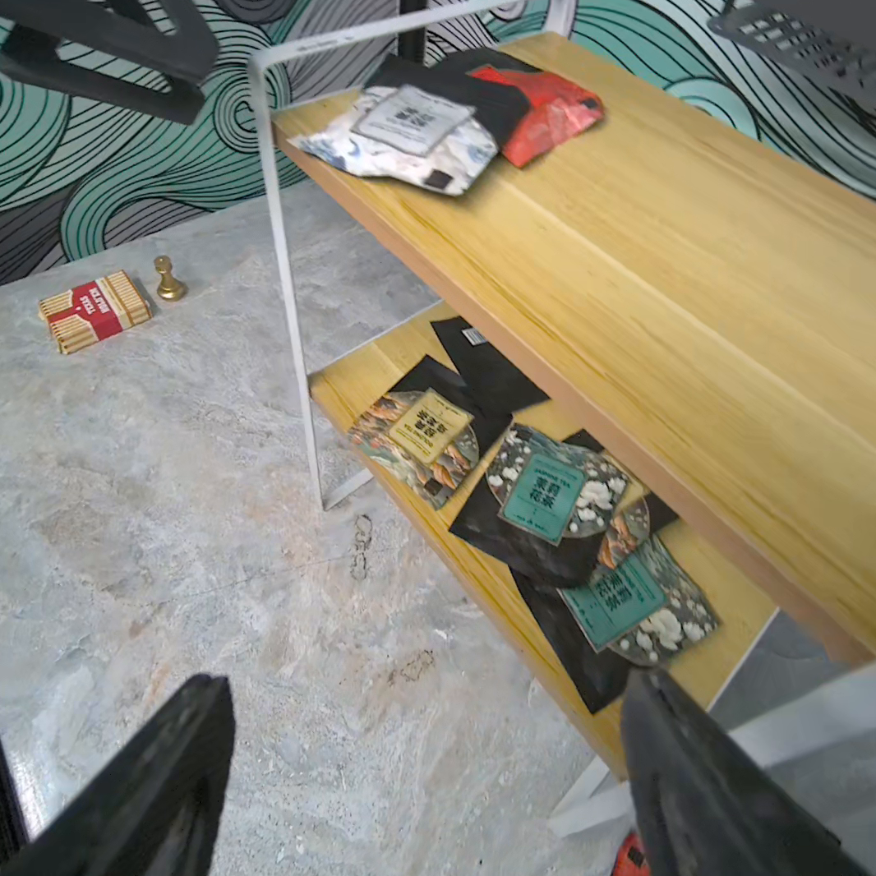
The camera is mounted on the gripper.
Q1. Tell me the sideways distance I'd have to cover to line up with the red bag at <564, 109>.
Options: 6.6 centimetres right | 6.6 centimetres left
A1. 6.6 centimetres right

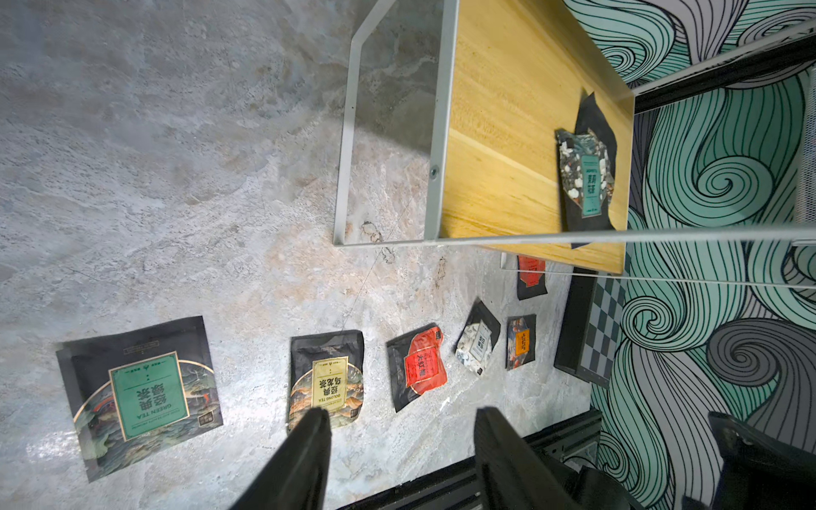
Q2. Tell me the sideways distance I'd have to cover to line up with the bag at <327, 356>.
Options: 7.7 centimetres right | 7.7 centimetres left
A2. 7.7 centimetres left

